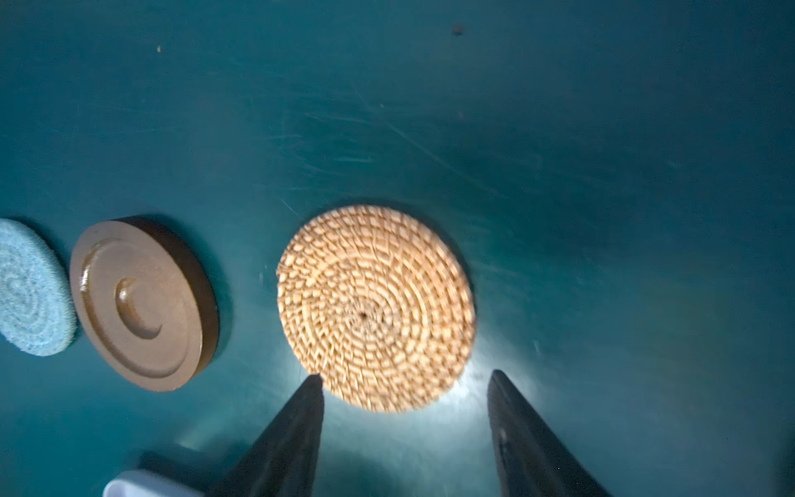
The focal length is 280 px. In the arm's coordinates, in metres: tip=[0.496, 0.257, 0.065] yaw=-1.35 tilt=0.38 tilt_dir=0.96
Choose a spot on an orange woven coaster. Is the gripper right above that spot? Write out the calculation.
Orange woven coaster: at (374, 307)
Spot straight below the gripper: (420, 318)
Gap right in the image: about -0.025 m
Gap up in the image: about 0.003 m
Image right, in the arm's axes = (cos(yaw), sin(yaw)) = (cos(-1.35), sin(-1.35)) = (0.219, -0.976)
Image up, in the arm's axes = (-sin(yaw), cos(yaw)) = (0.976, 0.219)
Move = gap right * image right + gap up * image up = -0.025 * (0.219, -0.976) + 0.003 * (0.976, 0.219) = (-0.003, 0.025) m
New position = tip + move = (0.496, 0.257) + (-0.003, 0.025) = (0.493, 0.282) m
Length of the move = sqrt((-0.003)^2 + 0.025^2) = 0.025 m
Lined up (within 0.02 m)? 0.025 >= 0.02, so no
